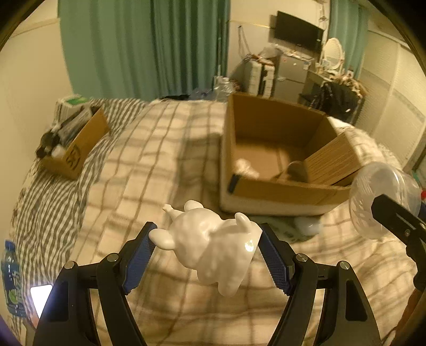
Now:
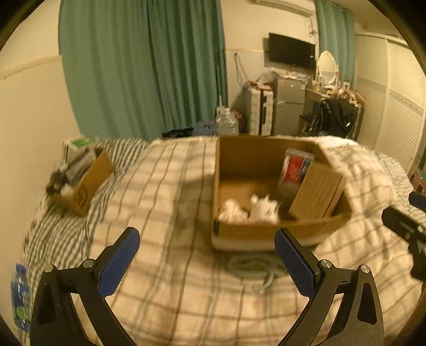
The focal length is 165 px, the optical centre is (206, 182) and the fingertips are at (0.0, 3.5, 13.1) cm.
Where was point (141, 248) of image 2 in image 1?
[144, 209]
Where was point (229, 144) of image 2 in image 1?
[242, 102]
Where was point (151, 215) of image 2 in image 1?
[153, 173]
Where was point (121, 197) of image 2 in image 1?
[119, 154]
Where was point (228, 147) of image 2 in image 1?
[241, 105]
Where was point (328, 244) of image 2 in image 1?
[331, 217]
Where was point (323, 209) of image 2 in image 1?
[336, 178]
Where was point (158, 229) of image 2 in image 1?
[161, 187]
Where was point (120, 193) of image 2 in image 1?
[118, 149]
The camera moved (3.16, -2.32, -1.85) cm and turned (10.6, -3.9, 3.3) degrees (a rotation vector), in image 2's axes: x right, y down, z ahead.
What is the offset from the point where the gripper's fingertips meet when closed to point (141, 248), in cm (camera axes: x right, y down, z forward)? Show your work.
Match in image 1: (144, 209)
Lens distortion: too large to triangulate
Estimated depth ≈ 23.4 cm
Right of the camera ≈ -10.4 cm
Down from the camera ≈ 10.5 cm
Offset = (right, down, depth) - fingertips = (-10.4, 10.5, 23.4) - (0.0, 3.5, 13.1) = (-10.4, 7.0, 10.3) cm
Between the fingers? no
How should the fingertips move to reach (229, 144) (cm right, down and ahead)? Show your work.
Match in image 1: (242, 102)
Lens distortion: too large to triangulate
Estimated depth ≈ 31.1 cm
Right of the camera ≈ 4.3 cm
Down from the camera ≈ -7.4 cm
Offset = (right, down, depth) - fingertips = (4.3, -7.4, 31.1) - (0.0, 3.5, 13.1) = (4.3, -10.9, 18.0) cm
Between the fingers? no
